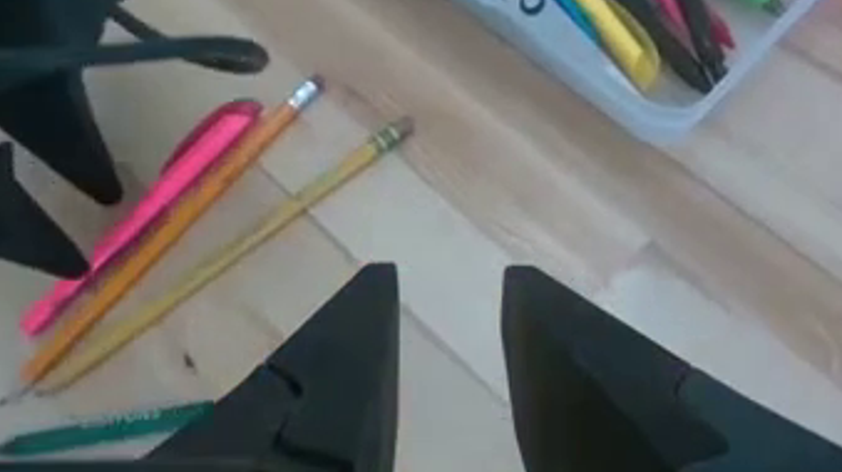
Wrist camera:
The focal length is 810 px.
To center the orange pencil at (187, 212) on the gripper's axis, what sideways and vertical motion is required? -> Left by 9.2 centimetres and down by 9.1 centimetres
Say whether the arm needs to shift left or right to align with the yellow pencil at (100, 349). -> Left
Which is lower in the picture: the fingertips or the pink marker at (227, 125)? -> The fingertips
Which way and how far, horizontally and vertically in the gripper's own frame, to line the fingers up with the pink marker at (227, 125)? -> Left by 7.7 centimetres and down by 5.9 centimetres
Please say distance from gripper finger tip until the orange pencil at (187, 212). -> About 26.1 centimetres
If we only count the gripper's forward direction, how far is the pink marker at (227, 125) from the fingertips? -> About 25.2 centimetres
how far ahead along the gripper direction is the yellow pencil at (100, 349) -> About 18.5 centimetres
